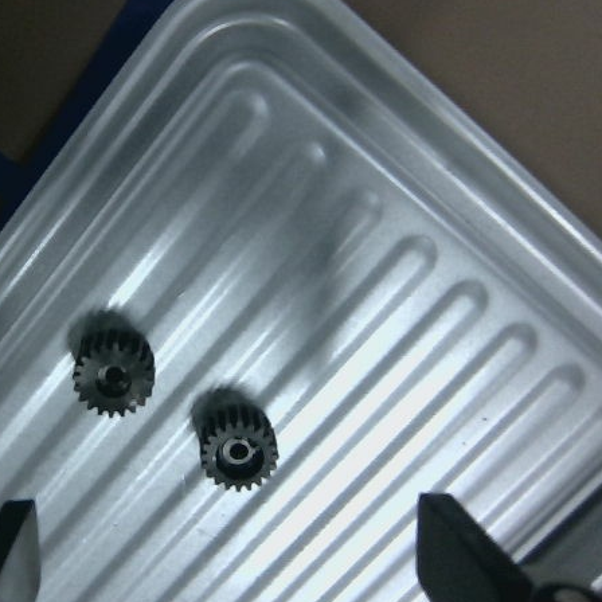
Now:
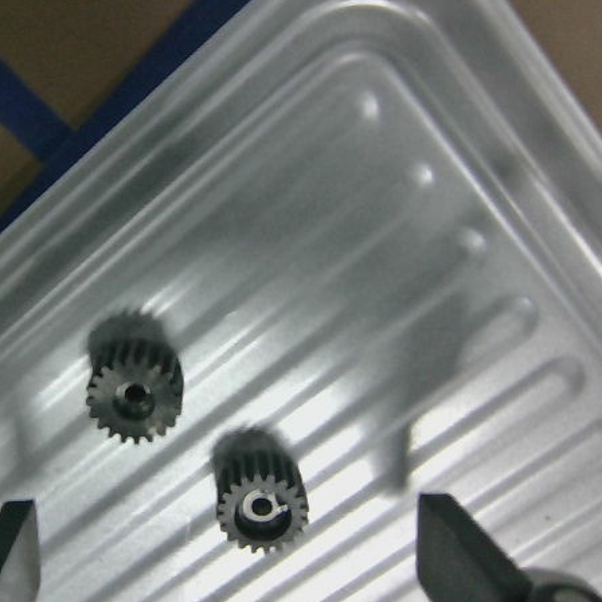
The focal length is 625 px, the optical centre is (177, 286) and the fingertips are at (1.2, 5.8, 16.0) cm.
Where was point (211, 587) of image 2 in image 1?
[214, 532]
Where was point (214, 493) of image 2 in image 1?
[198, 447]
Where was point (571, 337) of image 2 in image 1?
[468, 262]
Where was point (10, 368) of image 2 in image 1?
[7, 374]
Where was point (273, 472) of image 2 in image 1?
[241, 419]
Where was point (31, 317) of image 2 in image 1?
[17, 328]
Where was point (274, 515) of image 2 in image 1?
[251, 456]
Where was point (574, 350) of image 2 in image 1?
[473, 272]
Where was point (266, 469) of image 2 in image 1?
[235, 418]
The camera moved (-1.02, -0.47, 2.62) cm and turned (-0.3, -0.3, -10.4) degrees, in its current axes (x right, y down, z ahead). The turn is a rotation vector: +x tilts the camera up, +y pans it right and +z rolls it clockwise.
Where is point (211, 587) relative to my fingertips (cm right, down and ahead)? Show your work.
Match in image 1: (214, 532)
Lens distortion: small
Corrected for the turn = (214, 532) rotated by (0.3, 0.3, 10.4) degrees = (173, 531)
Parallax in y = 531 - 587 = -56 px
Pixels from centre = 531 - 286 = 245 px
Depth = (focal length * move down - pixels from centre * move ahead) / parallax = (625 * (-0.47) - 245 * 2.62) / (-56) = (-293.75 - 641.9) / (-56) = -935.65 / (-56) = 16.7 cm
Right of the camera = (x - centre x) * depth / focal length = (211 - 177) * 16.7 / 625 = 0.9 cm
Down from the camera = (y - centre y) * depth / focal length = (587 - 286) * 16.7 / 625 = 8.0 cm
Offset = (right, down, depth) - fingertips = (0.9, 8.0, 16.7) - (1.2, 5.8, 16.0) = (-0.3, 2.2, 0.7) cm
Would closing now pinch that exact spot? no
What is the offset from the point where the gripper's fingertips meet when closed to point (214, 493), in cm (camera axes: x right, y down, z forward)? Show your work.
Match in image 1: (198, 447)
Lens distortion: small
Corrected for the turn = (198, 447) rotated by (0.3, 0.3, 10.4) degrees = (172, 445)
Parallax in y = 445 - 493 = -48 px
Pixels from centre = 445 - 286 = 159 px
Depth = (focal length * move down - pixels from centre * move ahead) / parallax = (625 * (-0.47) - 159 * 2.62) / (-48) = (-293.75 - 416.58) / (-48) = -710.33 / (-48) = 14.8 cm
Right of the camera = (x - centre x) * depth / focal length = (214 - 177) * 14.8 / 625 = 0.9 cm
Down from the camera = (y - centre y) * depth / focal length = (493 - 286) * 14.8 / 625 = 4.9 cm
Offset = (right, down, depth) - fingertips = (0.9, 4.9, 14.8) - (1.2, 5.8, 16.0) = (-0.3, -0.9, -1.2) cm
Would closing now pinch that exact spot? maybe
